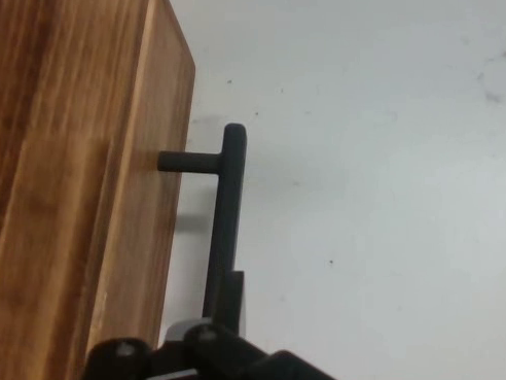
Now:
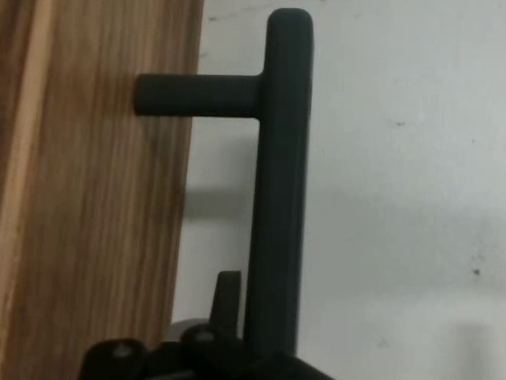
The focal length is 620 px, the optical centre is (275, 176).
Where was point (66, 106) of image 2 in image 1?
[136, 164]
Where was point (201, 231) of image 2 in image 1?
[183, 238]
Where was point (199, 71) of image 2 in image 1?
[185, 149]
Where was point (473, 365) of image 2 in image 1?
[326, 309]
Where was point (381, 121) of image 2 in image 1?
[285, 180]
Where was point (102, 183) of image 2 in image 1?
[144, 201]
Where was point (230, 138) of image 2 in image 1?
[202, 187]
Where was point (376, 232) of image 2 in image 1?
[280, 239]
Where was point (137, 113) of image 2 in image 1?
[158, 170]
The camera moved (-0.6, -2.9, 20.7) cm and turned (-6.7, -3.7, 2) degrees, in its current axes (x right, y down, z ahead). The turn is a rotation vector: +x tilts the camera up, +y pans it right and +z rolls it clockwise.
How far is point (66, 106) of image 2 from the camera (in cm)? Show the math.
Same point in image 1: (136, 164)
Lens distortion: small
Without the rotation = (136, 164) rotated by (6.7, 3.7, -2) degrees = (175, 96)
Parallax in x = 175 - 66 = 109 px
Pixels from centre = 175 - 275 = -100 px
Depth = (focal length * move right - pixels from centre * move ahead) / parallax = (620 * (-0.6) - (-100) * 20.7) / 109 = (-372 - (-2070)) / 109 = 1698 / 109 = 15.6 cm
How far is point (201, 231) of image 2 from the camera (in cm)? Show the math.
Same point in image 1: (183, 238)
Lens distortion: small
Without the rotation = (183, 238) rotated by (6.7, 3.7, -2) degrees = (225, 168)
Parallax in y = 168 - 231 = -63 px
Pixels from centre = 168 - 176 = -8 px
Depth = (focal length * move down - pixels from centre * move ahead) / parallax = (620 * (-2.9) - (-8) * 20.7) / (-63) = (-1798 - (-165.6)) / (-63) = -1632.4 / (-63) = 25.9 cm
